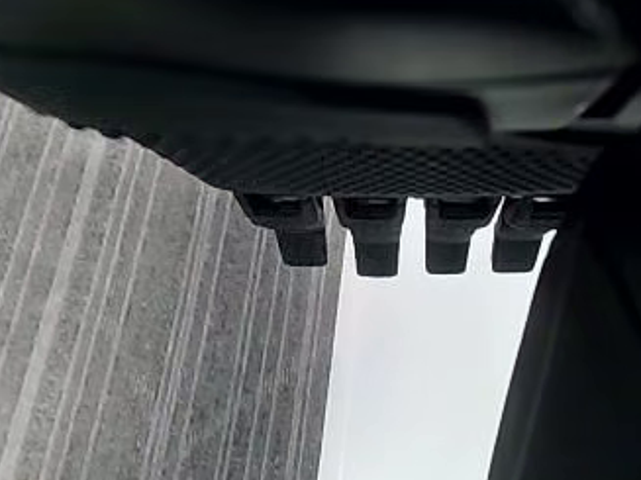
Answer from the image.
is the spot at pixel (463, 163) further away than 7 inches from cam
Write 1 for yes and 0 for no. 0
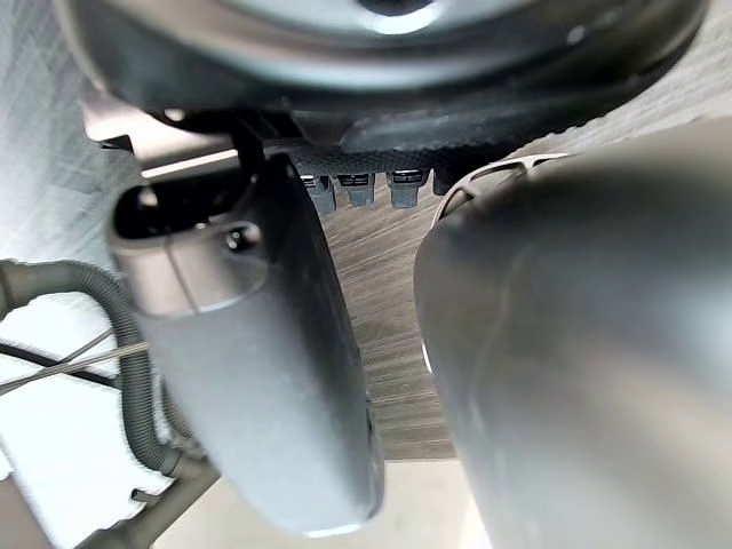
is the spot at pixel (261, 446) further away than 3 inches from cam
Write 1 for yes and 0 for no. 0
